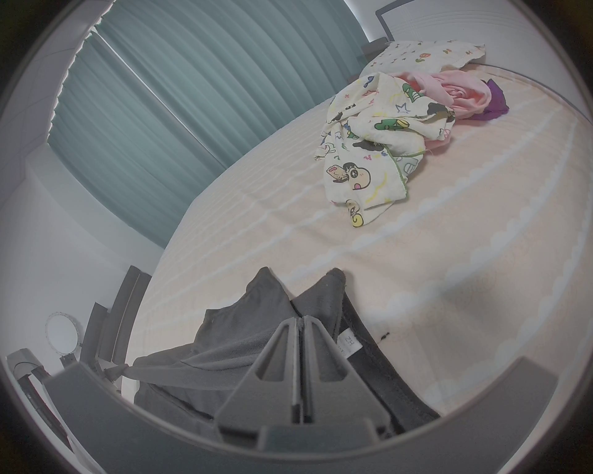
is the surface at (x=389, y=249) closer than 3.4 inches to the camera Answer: No.
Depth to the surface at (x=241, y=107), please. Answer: Close to 42.1 inches.
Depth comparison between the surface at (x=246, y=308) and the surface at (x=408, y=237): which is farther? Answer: My answer is the surface at (x=246, y=308).
